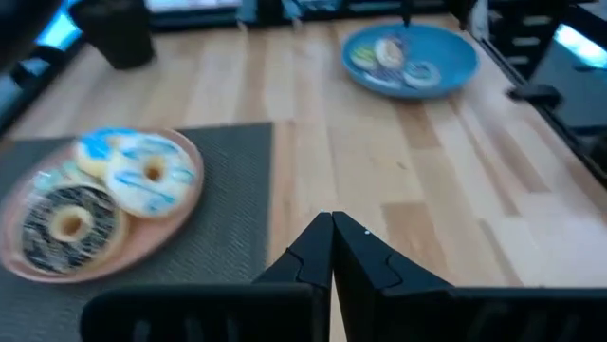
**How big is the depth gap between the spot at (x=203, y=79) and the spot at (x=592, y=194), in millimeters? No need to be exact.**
Around 181 mm.

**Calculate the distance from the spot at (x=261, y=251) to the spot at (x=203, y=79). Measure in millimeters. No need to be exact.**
Around 327 mm.

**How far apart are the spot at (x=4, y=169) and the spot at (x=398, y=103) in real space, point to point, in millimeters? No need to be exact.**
Around 514 mm.

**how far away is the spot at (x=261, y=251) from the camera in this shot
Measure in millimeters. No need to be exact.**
Around 289 mm.

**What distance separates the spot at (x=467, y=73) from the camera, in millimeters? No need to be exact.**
Around 424 mm.

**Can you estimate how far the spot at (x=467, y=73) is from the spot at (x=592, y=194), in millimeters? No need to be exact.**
Around 208 mm.

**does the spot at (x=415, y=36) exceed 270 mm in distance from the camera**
Yes.

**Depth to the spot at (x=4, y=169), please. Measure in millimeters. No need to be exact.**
Around 377 mm.

